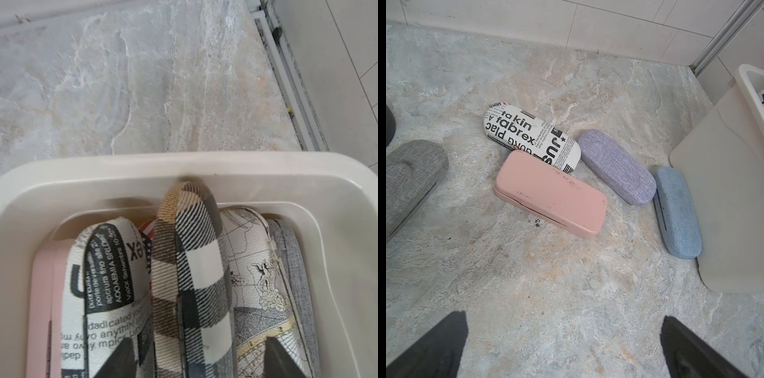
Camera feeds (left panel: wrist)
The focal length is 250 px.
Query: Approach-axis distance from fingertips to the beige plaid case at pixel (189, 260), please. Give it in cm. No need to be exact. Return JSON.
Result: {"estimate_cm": 2}
